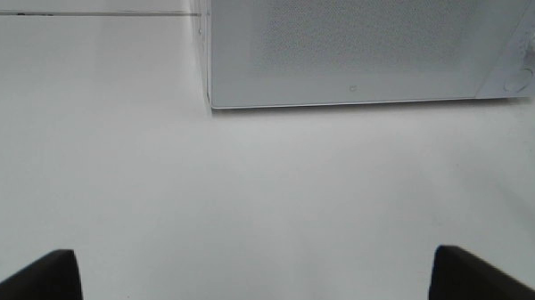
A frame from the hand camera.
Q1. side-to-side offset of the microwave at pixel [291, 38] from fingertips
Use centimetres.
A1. 4 cm to the right to line up with the microwave at pixel [291, 38].

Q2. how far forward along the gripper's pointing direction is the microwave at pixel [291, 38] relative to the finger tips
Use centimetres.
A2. Close to 36 cm.

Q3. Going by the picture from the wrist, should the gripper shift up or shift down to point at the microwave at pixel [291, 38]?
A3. Up in the wrist-cam view.

